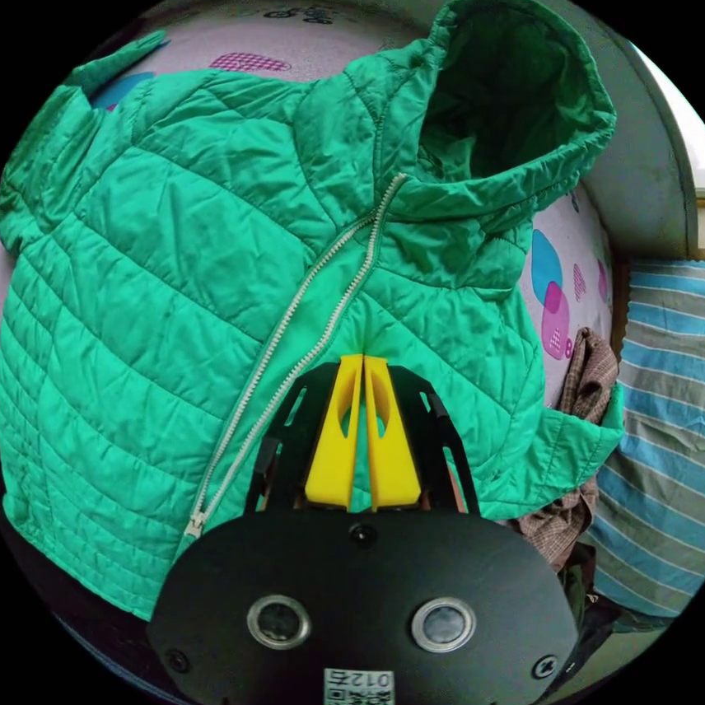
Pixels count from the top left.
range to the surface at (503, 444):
5.9in
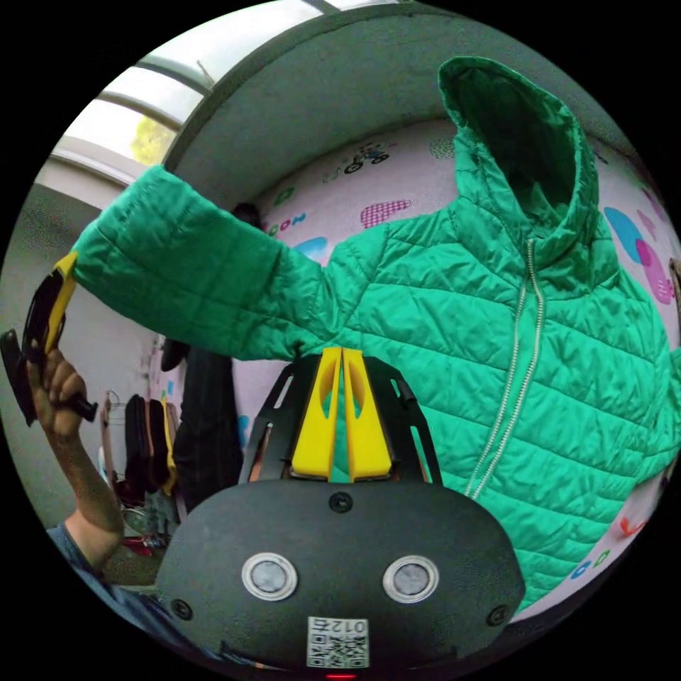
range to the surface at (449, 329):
6.5in
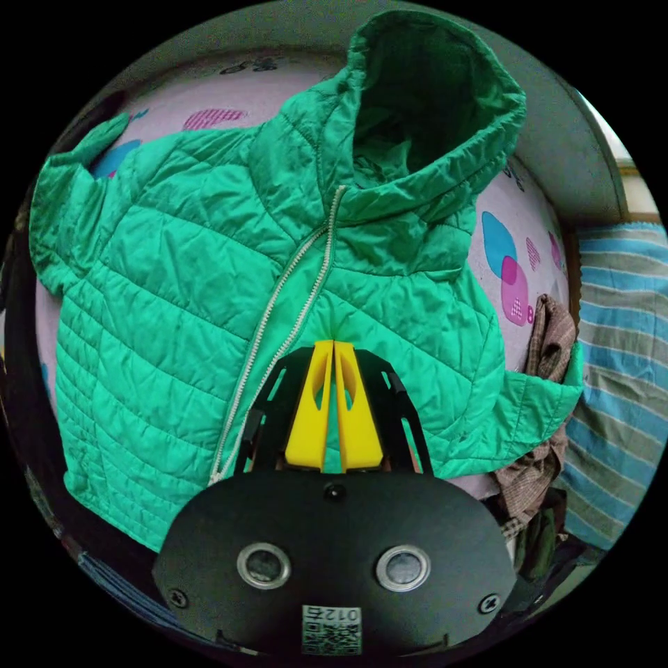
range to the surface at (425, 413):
5.7in
